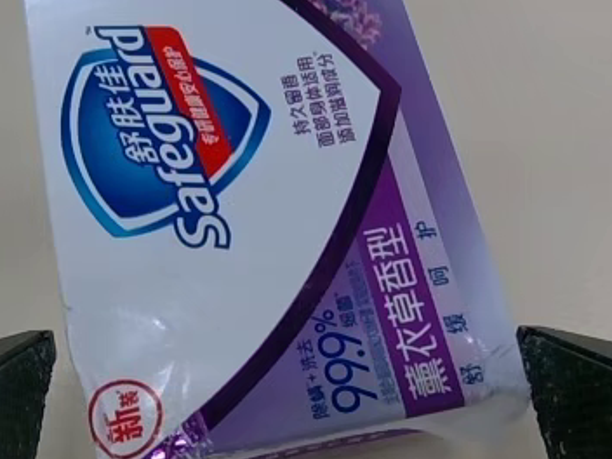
Does the gap between the lens and the point at <240, 305> exceed 18 cm? -> No.
need distance the point at <56, 159> to the point at <282, 246>
Answer in a sentence. -> The real-world distance between the point at <56, 159> and the point at <282, 246> is approximately 3.7 cm.
What's the distance from my viewpoint to the pack near <246, 181>? Answer in a sentence. -> The camera sees the pack near <246, 181> at a depth of 10.1 cm.
How far into the scene is the point at <282, 246>, counting from the camera? Answer in a sentence. -> In this image, the depth of the point at <282, 246> is roughly 9.6 cm.
